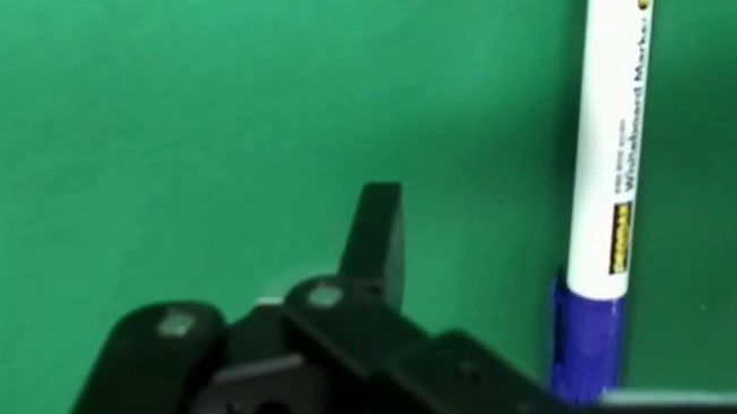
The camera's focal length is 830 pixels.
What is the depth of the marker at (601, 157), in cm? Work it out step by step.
Physical span ≈ 1.5 cm
Edges: (577, 155), (638, 161)
Span in the image = √((638 - 577)² + (161 - 155)²) = 61 px
Depth = focal length · physical span / span in the image = 830 · 1.5 / 61 = 20.4 cm
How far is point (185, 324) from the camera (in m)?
0.107
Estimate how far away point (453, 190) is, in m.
0.213
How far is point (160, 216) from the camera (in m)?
0.212
